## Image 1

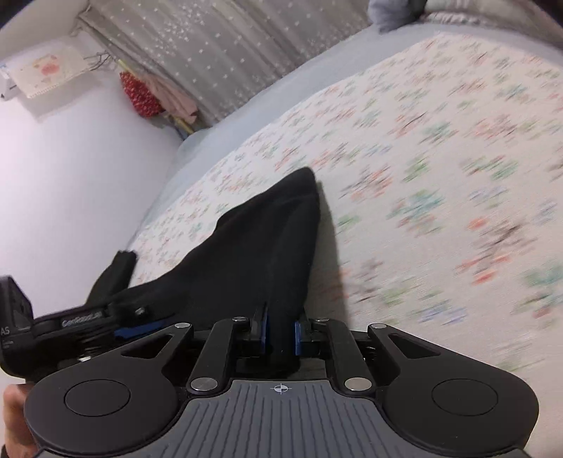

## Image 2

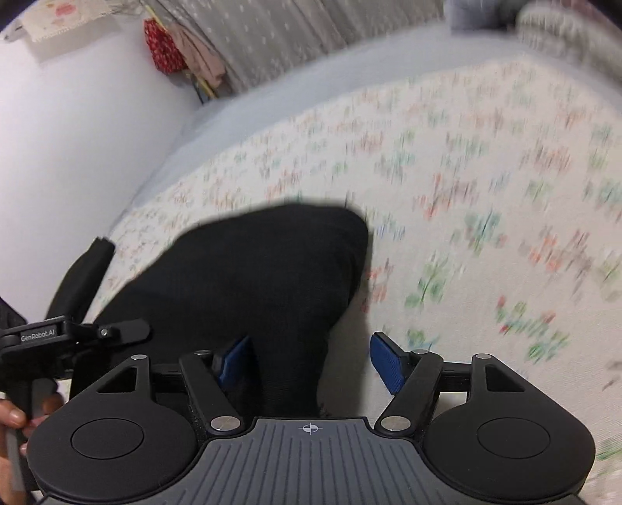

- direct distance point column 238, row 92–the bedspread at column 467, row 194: 247.8 centimetres
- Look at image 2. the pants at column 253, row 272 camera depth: 18.1 centimetres
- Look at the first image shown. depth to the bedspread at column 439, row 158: 19.8 centimetres
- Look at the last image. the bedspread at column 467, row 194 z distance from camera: 21.2 centimetres
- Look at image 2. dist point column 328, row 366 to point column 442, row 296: 8.9 centimetres
